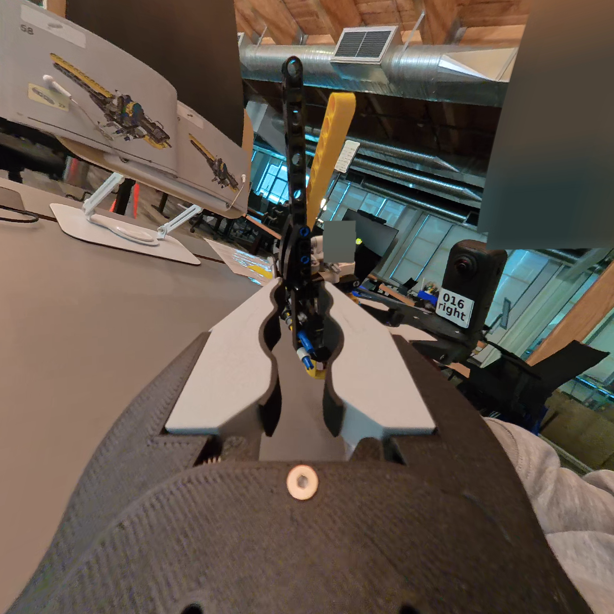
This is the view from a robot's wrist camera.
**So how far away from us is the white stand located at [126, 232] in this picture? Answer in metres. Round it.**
0.48 m

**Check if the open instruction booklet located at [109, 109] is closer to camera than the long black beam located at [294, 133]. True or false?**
False

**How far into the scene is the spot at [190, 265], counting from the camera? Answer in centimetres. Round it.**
53 cm

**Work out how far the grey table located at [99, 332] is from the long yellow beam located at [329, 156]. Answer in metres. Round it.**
0.26 m

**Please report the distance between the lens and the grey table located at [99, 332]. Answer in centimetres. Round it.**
25 cm

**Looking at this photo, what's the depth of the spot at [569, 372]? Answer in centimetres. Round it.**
163 cm

